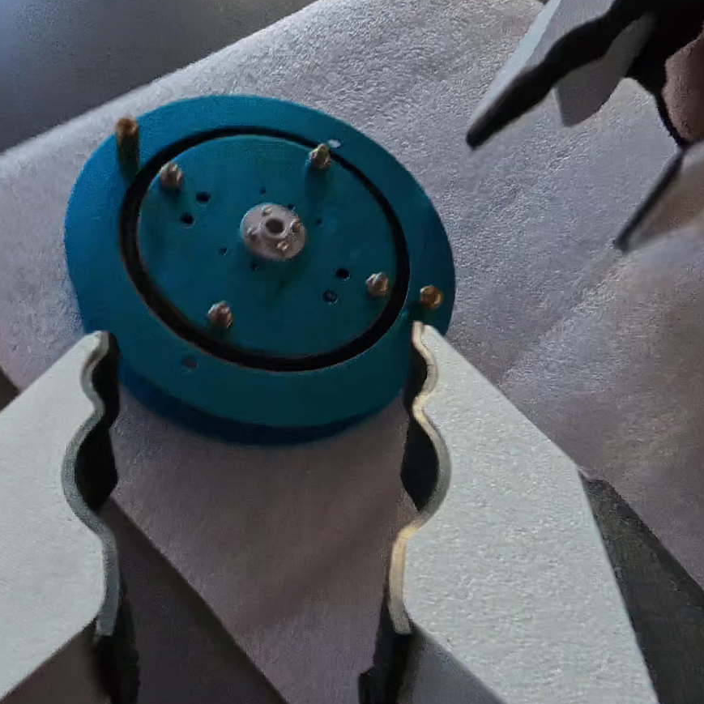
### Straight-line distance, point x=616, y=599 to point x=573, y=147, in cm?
Best guess: 25.6 cm.

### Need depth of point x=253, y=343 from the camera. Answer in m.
That's 0.181 m.

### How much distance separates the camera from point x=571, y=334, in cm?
About 25.0 cm.

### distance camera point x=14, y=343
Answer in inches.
About 7.3 in.

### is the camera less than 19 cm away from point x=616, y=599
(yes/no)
yes

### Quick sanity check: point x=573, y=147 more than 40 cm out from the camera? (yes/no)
no

